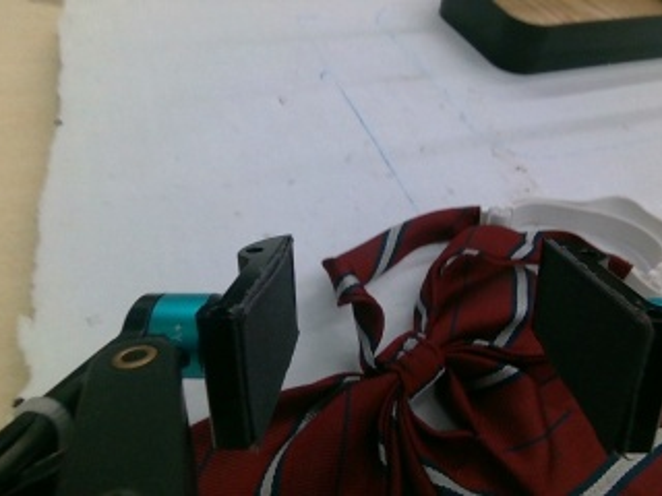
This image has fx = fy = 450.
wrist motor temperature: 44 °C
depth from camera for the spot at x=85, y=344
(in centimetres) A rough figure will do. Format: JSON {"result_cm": 14}
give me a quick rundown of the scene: Two black gripper jaws are over a red striped fabric bow on a scuffed white surface. There's a pale translucent plastic item behind the fabric and a black-rimmed object with a wood-look inside at the top right.
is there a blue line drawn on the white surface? Yes, a thin one.
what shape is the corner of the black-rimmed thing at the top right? Its corner is rounded.
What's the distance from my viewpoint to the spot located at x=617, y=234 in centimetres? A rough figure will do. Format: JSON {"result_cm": 17}
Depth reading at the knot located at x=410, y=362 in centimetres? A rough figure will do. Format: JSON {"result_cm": 12}
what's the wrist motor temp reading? The wrist motor is reading 44 °C.
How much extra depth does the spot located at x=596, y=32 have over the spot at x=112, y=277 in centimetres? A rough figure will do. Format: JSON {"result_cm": 10}
